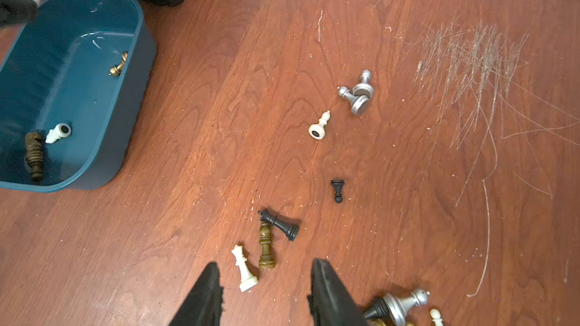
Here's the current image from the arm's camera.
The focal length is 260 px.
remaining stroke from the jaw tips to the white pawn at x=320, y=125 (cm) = 22.0
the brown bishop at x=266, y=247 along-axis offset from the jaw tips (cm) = 13.1
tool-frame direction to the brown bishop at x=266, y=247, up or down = down
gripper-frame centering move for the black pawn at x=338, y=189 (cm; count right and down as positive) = +7.4, +9.6
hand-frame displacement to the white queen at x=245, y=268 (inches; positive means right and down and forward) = -1.1, +5.9, +4.6
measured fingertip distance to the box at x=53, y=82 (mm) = 427
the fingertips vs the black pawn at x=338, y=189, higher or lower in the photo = lower
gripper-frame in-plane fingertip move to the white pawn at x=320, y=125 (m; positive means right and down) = +0.058, +0.046
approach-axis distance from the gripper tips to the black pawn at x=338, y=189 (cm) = 17.0
